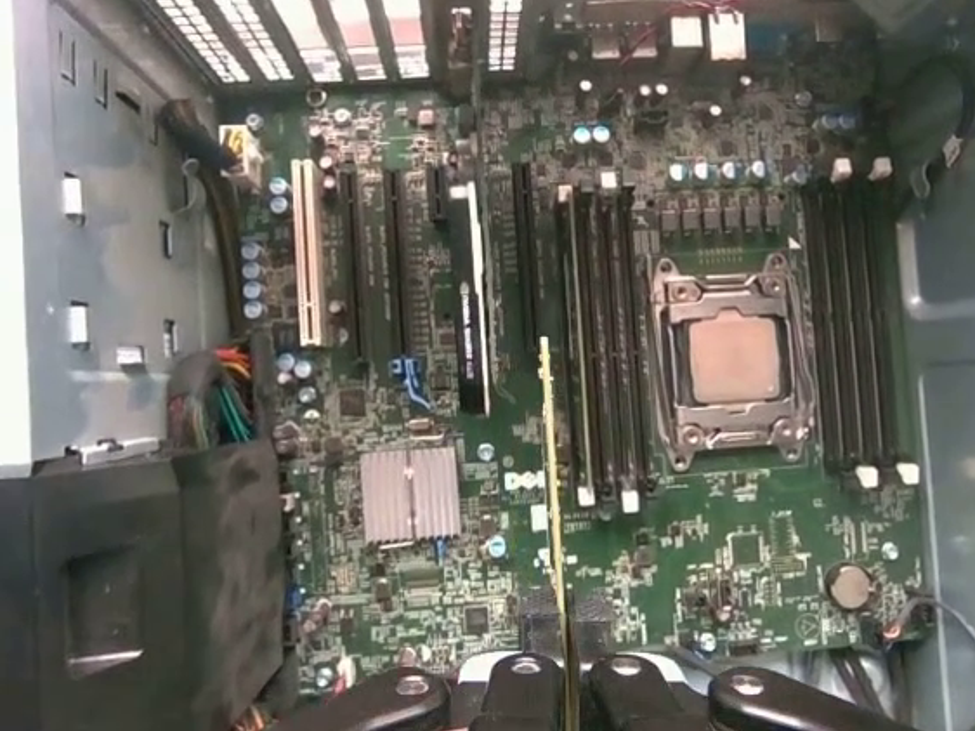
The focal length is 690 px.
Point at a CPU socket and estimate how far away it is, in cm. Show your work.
Location: (734, 360)
Endpoints: (727, 274), (737, 447)
Apparent size = √((737 - 727)² + (447 - 274)²) = 173 px
Actual size ≈ 8.4 cm
Distance = focal length · actual size / apparent size = 690 · 8.4 / 173 = 33.5 cm
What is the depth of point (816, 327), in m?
0.34
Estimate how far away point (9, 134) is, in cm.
18.0
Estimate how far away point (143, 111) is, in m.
0.25
